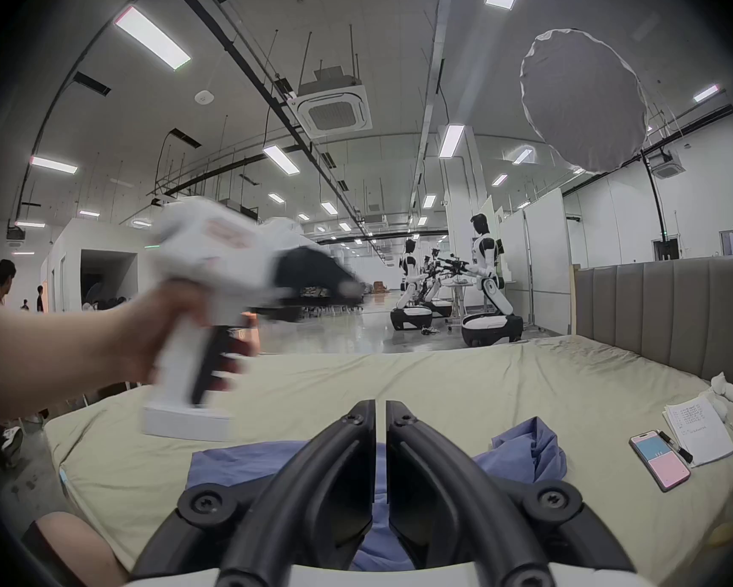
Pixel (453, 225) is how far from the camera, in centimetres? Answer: Roughly 611.1 centimetres from the viewpoint.
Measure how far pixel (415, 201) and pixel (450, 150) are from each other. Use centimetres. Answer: Looks like 421.2 centimetres.
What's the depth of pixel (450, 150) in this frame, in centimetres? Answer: Maybe 423.8 centimetres.
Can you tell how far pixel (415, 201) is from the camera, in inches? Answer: It's 331.7 inches away.
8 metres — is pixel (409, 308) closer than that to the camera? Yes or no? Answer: Yes
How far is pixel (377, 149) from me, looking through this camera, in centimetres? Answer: Depth: 687.7 centimetres.
